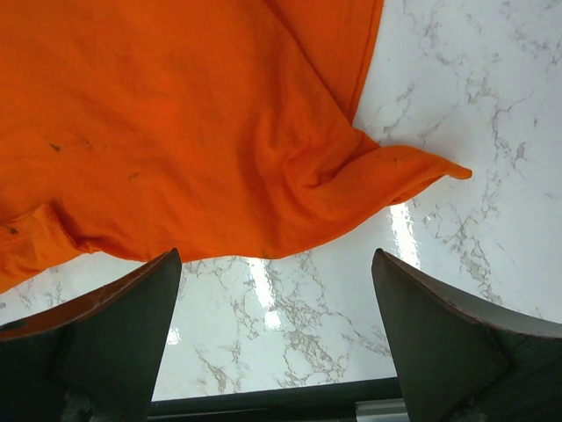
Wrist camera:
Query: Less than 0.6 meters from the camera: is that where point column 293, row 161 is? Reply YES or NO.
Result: YES
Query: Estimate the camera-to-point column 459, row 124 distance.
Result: Maybe 0.255 meters.
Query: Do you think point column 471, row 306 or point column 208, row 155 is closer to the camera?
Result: I'd say point column 471, row 306.
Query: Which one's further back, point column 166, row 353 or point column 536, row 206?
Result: Point column 166, row 353 lies farther out.
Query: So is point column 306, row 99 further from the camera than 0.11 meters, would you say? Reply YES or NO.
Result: YES
